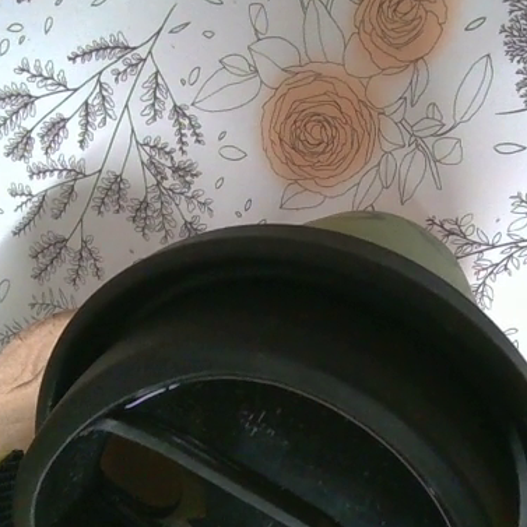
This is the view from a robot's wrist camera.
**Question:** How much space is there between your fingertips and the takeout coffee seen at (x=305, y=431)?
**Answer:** about 3.0 cm

